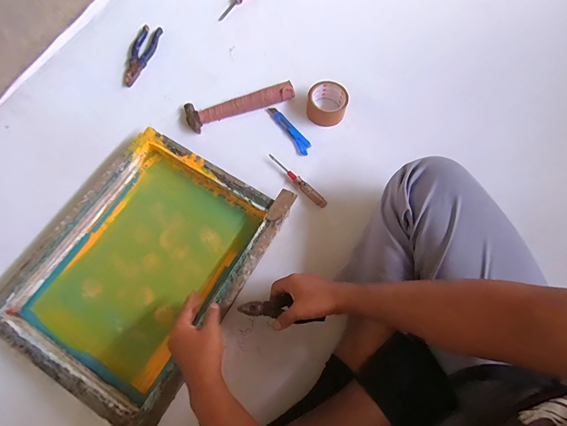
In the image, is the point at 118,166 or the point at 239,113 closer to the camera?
the point at 118,166

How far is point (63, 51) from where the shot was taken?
2.588 feet

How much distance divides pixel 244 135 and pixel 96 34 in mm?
490

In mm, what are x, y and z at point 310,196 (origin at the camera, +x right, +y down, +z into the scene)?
(58, -34, 663)

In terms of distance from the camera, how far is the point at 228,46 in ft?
2.681

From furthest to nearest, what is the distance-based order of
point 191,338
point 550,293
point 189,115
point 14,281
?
point 189,115 → point 14,281 → point 191,338 → point 550,293

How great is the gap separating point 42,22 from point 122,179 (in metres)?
0.619

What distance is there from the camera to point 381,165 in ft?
2.477

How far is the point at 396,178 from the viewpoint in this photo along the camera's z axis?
1.775 feet

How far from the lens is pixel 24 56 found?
83.3 centimetres

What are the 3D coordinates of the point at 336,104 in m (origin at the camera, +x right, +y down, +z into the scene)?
(0.128, -0.262, 0.752)

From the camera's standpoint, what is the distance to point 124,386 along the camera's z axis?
0.539m

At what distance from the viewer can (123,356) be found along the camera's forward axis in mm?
547

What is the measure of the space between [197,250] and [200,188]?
135mm

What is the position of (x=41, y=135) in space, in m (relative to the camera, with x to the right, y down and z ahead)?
(-0.553, -0.178, 0.710)

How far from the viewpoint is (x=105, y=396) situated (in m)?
0.504

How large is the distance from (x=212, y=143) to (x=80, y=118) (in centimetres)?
31.9

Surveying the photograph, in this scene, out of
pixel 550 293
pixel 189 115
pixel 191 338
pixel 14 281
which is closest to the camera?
pixel 550 293

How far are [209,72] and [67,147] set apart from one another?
378mm

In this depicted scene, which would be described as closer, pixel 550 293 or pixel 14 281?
pixel 550 293

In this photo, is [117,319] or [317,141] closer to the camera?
[117,319]

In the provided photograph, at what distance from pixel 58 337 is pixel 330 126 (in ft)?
2.251

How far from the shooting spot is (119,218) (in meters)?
0.636
